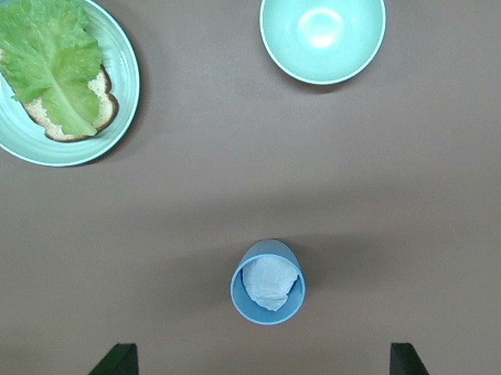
three-part TCP move to the mint-green bowl at <322, 10> (millimetres): right by 44 / up by 240 / forward by 347
the blue cup at <251, 310> camera range (millimetres): 482
side offset from the fingertips to the blue cup at <251, 310> (millimetres): left by 37
